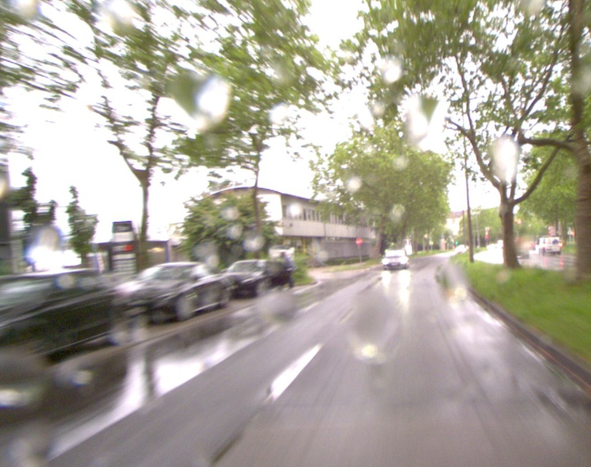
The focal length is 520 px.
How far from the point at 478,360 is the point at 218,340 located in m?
5.23

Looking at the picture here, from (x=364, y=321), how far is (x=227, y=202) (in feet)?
131

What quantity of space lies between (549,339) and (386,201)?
159 ft

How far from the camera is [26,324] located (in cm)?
809

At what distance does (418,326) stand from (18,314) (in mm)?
8575

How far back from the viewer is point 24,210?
2397cm

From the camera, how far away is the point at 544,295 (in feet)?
48.2

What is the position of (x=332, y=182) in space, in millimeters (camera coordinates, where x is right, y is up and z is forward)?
(4545, 5409, 55535)

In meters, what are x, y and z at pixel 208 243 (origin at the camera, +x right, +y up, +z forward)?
(-7.17, -0.96, 49.19)

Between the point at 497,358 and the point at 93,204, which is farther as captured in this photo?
the point at 93,204

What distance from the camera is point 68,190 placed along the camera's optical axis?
89.9 feet

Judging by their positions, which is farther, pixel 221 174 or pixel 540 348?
pixel 221 174

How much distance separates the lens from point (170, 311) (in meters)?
12.8

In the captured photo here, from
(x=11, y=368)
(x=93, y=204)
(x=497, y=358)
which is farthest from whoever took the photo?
(x=93, y=204)

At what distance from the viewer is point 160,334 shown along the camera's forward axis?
1218cm

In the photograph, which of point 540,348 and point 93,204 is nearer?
point 540,348

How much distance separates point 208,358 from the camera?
9.09 m

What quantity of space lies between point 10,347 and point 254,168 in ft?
63.6

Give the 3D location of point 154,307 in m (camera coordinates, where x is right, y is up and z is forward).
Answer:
(-3.07, -1.72, 12.66)

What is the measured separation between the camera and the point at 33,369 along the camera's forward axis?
8049 mm

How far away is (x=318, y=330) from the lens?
11.1 m

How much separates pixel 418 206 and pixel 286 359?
192 feet

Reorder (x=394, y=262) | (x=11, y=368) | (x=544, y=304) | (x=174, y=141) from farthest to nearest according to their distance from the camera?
(x=394, y=262) > (x=174, y=141) > (x=544, y=304) > (x=11, y=368)
